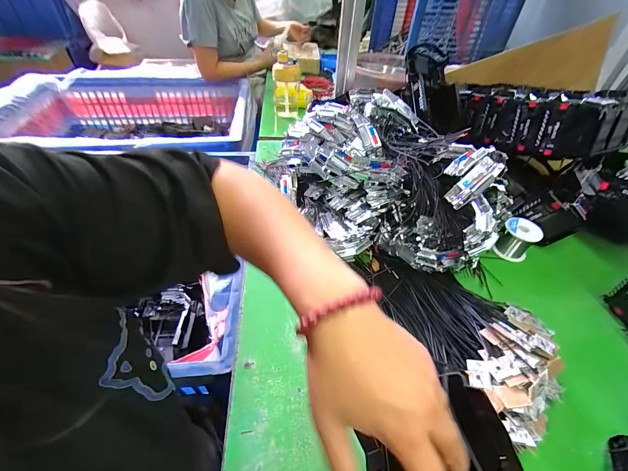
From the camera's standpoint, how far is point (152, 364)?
0.22 metres

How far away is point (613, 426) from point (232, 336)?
1.745 feet

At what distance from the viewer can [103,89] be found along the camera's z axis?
139.6 cm

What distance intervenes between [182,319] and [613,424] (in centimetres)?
78.4

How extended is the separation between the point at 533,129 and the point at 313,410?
0.71 meters

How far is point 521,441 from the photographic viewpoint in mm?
331

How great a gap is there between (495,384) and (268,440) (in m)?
0.29

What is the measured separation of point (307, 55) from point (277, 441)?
1.59 meters

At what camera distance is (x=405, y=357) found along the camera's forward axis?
7.55 inches

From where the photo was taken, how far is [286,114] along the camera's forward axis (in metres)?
1.01

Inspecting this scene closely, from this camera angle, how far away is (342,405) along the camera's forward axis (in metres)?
0.18

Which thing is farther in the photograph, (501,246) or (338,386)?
(501,246)

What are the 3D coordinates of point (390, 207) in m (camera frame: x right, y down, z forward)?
(0.142, -0.051, 0.546)

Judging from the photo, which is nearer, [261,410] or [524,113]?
[261,410]

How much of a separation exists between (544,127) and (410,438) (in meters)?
0.67

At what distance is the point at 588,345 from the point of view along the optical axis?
47.3 cm

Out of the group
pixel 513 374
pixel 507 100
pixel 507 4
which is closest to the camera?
pixel 513 374

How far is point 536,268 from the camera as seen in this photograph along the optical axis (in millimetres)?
575

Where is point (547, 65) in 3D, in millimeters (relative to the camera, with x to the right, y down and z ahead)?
(635, -463, 806)

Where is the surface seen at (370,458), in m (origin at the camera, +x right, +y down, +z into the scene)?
(0.052, 0.205, 0.273)

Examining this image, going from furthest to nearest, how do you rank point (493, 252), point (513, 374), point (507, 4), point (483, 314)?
point (507, 4) > point (493, 252) > point (483, 314) > point (513, 374)

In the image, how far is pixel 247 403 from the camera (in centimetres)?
38.1

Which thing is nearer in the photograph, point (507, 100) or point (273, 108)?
point (507, 100)
